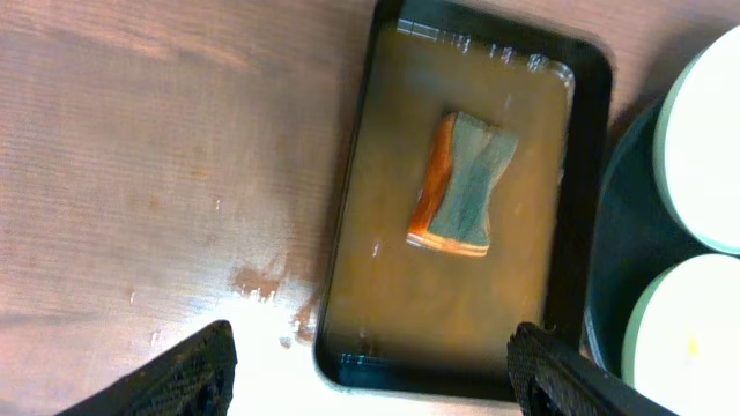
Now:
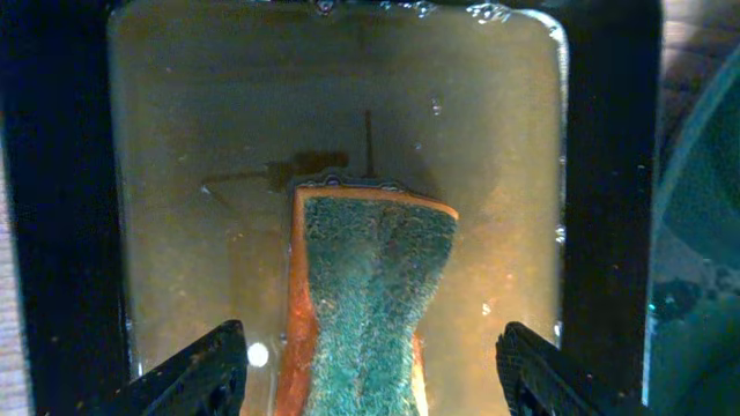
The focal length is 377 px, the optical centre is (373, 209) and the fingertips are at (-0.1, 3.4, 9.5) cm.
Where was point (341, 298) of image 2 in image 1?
[462, 165]
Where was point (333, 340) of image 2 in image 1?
[456, 182]
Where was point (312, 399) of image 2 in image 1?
[442, 207]
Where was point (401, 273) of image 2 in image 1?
[488, 162]
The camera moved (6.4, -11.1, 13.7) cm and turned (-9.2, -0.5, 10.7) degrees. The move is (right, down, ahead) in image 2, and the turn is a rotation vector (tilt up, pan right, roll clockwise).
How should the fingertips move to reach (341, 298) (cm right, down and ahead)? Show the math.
In image 1: (462, 165)
Lens distortion: small
With the camera's turn undone = (462, 165) rotated by (9.2, 0.5, -10.7) degrees = (453, 85)
Disparity in y = 85 - 298 = -213 px
Pixels from centre = 85 - 209 = -124 px
Depth = (focal length × move down - pixels from centre × move ahead) / disparity = (377 × (-11.1) - (-124) × 13.7) / (-213) = (-4184.7 - (-1698.8)) / (-213) = -2485.9 / (-213) = 11.7 cm
Right of the camera = (x - centre x) × depth / focal length = (341 - 373) × 11.7 / 377 = -1.0 cm
Down from the camera = (y - centre y) × depth / focal length = (298 - 209) × 11.7 / 377 = 2.8 cm
From the fingertips = (right, down, depth) - fingertips = (-1.0, 2.8, 11.7) - (-0.1, 3.4, 9.5) = (-0.9, -0.6, 2.2) cm
Would the fingertips close on that exact spot? no
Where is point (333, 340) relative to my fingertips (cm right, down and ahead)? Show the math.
In image 1: (456, 182)
Lens distortion: small
With the camera's turn undone = (456, 182) rotated by (9.2, 0.5, -10.7) degrees = (449, 104)
Disparity in y = 104 - 340 = -236 px
Pixels from centre = 104 - 209 = -105 px
Depth = (focal length × move down - pixels from centre × move ahead) / disparity = (377 × (-11.1) - (-105) × 13.7) / (-236) = (-4184.7 - (-1438.5)) / (-236) = -2746.2 / (-236) = 11.6 cm
Right of the camera = (x - centre x) × depth / focal length = (333 - 373) × 11.6 / 377 = -1.2 cm
Down from the camera = (y - centre y) × depth / focal length = (340 - 209) × 11.6 / 377 = 4.0 cm
From the fingertips = (right, down, depth) - fingertips = (-1.2, 4.0, 11.6) - (-0.1, 3.4, 9.5) = (-1.1, 0.6, 2.1) cm
Would the fingertips close on that exact spot? no
